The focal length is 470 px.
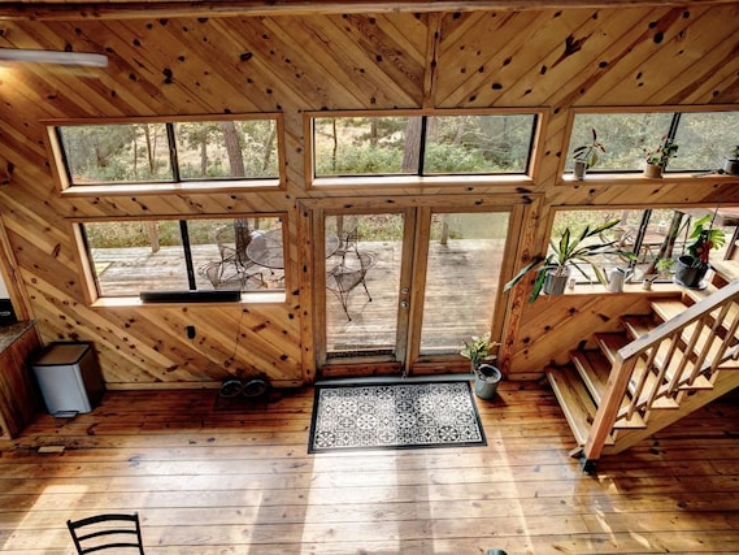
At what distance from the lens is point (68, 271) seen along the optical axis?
14.0 ft

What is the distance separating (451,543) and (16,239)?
442 centimetres

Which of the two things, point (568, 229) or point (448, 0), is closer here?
point (448, 0)

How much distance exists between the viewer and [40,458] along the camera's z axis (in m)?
4.09

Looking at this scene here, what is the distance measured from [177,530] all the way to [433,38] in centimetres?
415

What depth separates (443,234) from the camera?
4.43 m

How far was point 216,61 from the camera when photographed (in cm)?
352

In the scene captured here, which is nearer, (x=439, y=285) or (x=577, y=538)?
(x=577, y=538)

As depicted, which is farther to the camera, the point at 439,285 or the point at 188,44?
the point at 439,285

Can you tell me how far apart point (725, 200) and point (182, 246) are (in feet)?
16.2

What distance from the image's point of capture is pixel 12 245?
4.15m

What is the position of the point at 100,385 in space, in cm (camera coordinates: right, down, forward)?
(-274, 110, 477)

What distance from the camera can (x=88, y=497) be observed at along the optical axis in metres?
3.75

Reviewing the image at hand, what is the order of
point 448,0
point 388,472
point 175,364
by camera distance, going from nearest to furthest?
point 448,0
point 388,472
point 175,364

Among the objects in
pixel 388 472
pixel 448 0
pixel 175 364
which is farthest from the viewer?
pixel 175 364

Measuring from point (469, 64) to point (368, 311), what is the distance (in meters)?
2.43

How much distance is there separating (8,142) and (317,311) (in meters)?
2.90

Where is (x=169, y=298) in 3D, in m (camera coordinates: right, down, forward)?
(-1.91, 0.20, 4.47)

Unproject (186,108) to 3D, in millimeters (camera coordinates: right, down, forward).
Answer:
(-1435, -1322, 3672)

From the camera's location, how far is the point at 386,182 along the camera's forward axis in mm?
4052

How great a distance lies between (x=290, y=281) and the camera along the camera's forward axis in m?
4.41

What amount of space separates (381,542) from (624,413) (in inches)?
88.7

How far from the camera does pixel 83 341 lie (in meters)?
4.62
